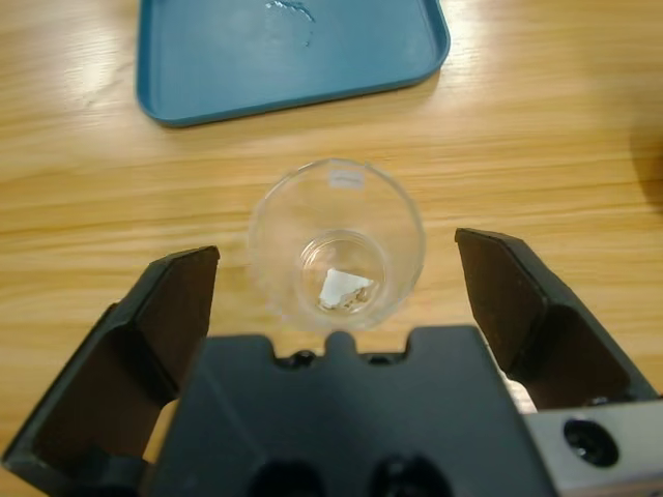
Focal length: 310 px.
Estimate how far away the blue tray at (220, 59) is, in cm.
24.2
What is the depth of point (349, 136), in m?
0.226
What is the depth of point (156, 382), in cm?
8.4
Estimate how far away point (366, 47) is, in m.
0.240
